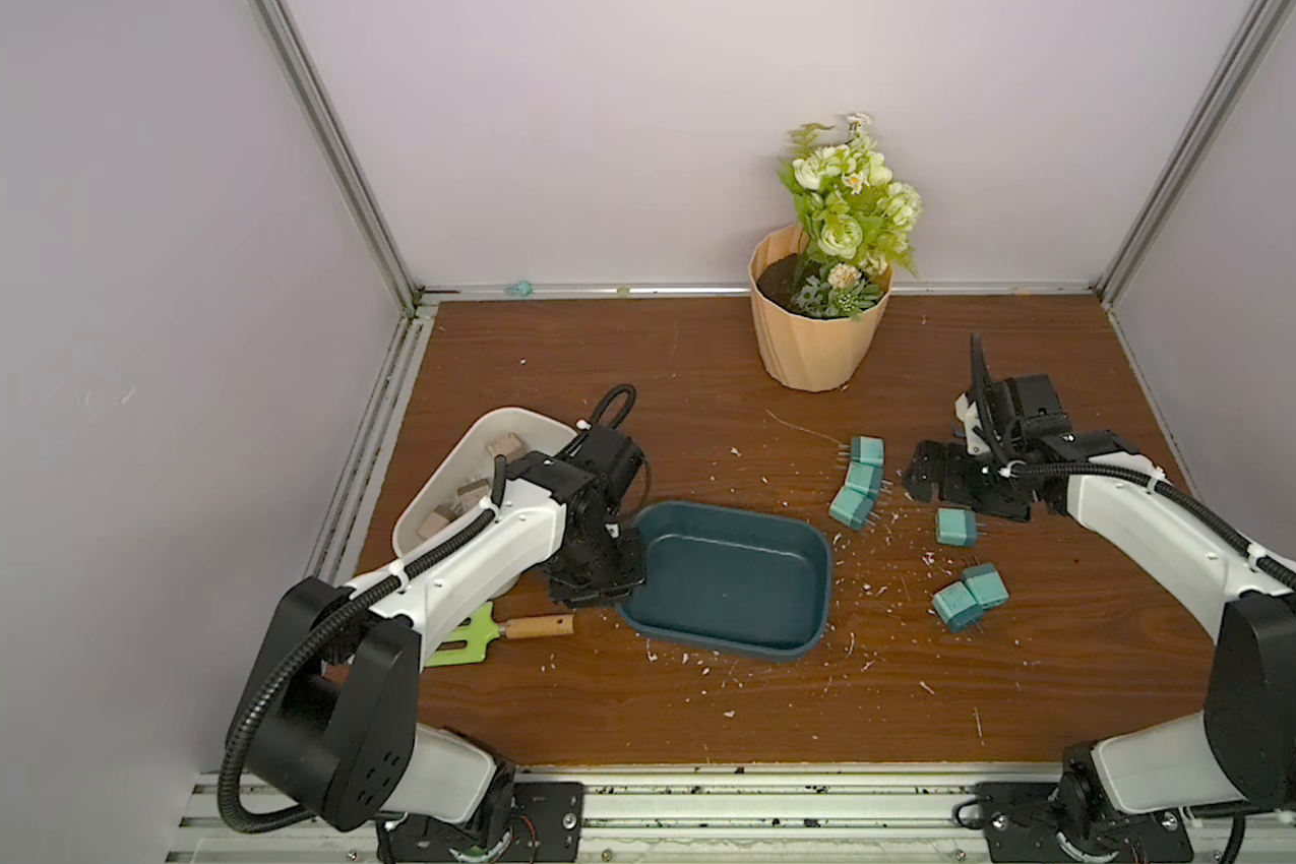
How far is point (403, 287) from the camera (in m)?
1.234
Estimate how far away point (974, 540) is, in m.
0.926
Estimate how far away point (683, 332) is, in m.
1.192
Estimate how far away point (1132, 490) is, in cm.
57.4
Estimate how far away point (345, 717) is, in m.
0.429
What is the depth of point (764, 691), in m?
0.834
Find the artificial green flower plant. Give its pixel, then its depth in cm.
(857, 223), 92.4 cm
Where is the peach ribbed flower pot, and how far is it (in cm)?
(800, 349), 99.9 cm
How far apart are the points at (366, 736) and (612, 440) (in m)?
0.347
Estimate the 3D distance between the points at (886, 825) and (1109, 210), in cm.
90.7
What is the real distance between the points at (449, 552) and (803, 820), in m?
0.509
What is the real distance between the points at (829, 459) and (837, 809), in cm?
42.1
